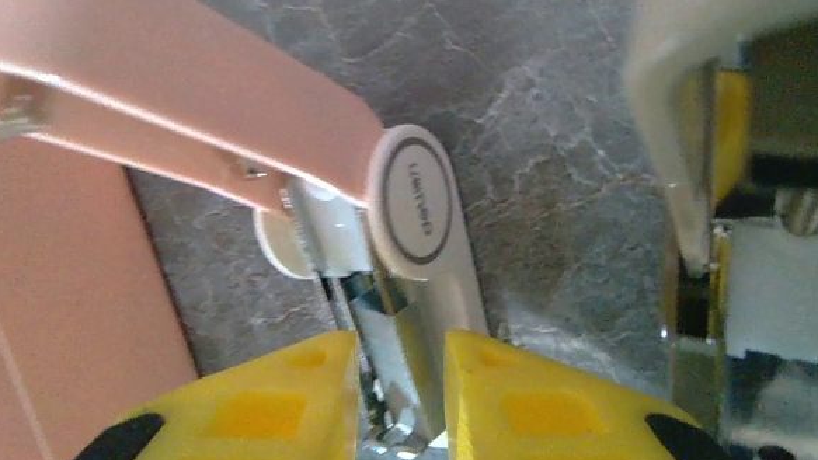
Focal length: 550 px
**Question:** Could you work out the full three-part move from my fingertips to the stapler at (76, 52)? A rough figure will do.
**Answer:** Left by 0.03 meters, then up by 0.06 meters, then back by 0.02 meters

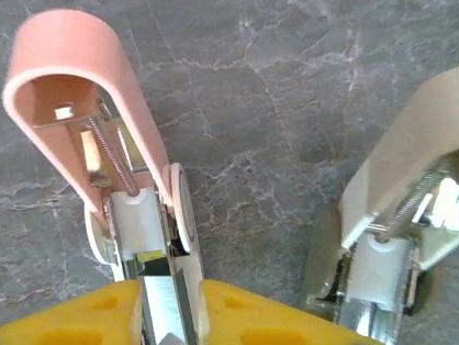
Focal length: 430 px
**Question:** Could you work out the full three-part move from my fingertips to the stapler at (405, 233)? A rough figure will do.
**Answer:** Right by 0.06 meters, then up by 0.00 meters, then forward by 0.02 meters

